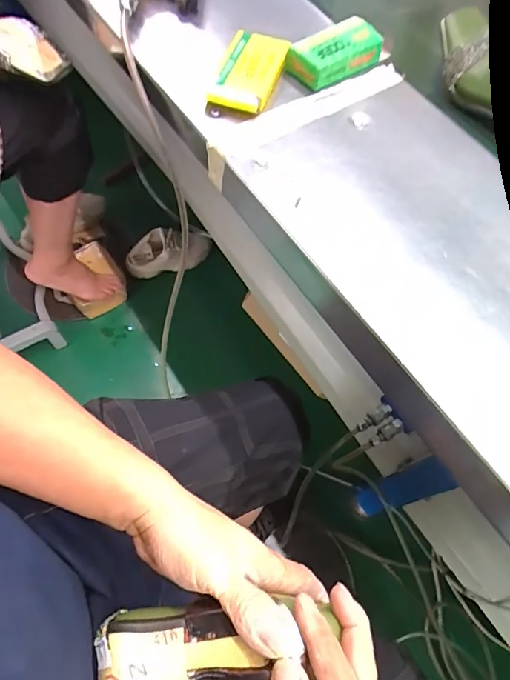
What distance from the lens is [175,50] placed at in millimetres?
562

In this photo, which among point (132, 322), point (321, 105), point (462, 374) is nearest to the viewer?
point (462, 374)

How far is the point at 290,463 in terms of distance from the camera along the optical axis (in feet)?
1.904

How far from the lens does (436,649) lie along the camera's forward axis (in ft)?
2.731

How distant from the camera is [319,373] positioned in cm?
119.7

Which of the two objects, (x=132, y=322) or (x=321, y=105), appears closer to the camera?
(x=321, y=105)

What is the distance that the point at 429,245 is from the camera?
0.407 meters

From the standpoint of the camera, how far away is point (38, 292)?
3.549ft

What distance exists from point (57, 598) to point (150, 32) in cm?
58.7

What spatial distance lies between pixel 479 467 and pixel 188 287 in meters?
0.890

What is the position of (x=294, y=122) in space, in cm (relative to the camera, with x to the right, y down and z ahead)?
(4.1, -22.6, 45.6)

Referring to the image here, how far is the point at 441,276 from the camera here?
392 millimetres

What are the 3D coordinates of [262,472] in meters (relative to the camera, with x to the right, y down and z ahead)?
(0.009, 0.168, 0.556)

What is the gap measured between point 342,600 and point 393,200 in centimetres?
34.5

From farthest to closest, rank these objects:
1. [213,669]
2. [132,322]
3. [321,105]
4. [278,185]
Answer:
[132,322]
[321,105]
[278,185]
[213,669]

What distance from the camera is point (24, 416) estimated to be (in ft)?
0.969

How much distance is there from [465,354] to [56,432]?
0.319 meters

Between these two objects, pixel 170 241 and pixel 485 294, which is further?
pixel 170 241

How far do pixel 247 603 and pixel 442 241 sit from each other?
13.34 inches

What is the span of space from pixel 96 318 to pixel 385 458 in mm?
777

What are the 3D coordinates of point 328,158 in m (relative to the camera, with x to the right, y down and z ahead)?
(0.073, -0.180, 0.433)

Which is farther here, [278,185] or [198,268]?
[198,268]

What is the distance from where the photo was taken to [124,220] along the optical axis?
3.980 feet
